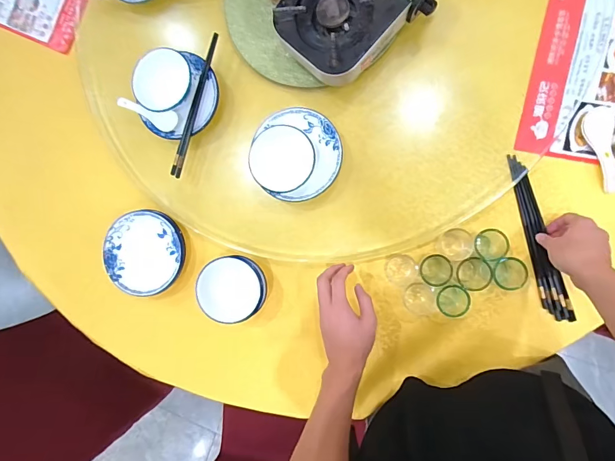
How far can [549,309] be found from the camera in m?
0.616

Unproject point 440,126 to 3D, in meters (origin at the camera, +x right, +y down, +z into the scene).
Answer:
(0.233, -0.182, 0.637)

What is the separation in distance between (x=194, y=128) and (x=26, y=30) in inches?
20.66

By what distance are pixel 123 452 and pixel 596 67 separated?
2.060 m

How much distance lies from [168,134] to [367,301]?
483 millimetres

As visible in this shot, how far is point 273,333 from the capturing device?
2.331 feet

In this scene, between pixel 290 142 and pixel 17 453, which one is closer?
pixel 290 142

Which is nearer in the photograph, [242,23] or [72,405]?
[242,23]

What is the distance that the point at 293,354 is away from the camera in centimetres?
71.1

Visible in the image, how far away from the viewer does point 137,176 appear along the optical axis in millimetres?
742

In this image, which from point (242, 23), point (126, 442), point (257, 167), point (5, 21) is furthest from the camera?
point (126, 442)

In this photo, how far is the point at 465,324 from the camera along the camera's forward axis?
2.080 feet

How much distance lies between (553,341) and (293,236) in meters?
0.483

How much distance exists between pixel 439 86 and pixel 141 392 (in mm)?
1038

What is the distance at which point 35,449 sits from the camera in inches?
30.47

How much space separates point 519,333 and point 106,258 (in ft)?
2.539

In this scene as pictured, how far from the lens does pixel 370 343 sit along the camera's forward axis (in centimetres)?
53.6

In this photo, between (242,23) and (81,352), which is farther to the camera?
(81,352)

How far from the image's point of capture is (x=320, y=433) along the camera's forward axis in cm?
45.0

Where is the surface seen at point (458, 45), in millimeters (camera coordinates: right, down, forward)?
(266, -326, 643)

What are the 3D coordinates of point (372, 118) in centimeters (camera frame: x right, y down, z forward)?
(11.8, -20.3, 66.1)

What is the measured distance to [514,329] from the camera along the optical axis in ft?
2.047

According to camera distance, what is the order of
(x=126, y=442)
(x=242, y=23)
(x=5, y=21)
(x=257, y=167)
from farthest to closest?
(x=126, y=442)
(x=5, y=21)
(x=242, y=23)
(x=257, y=167)
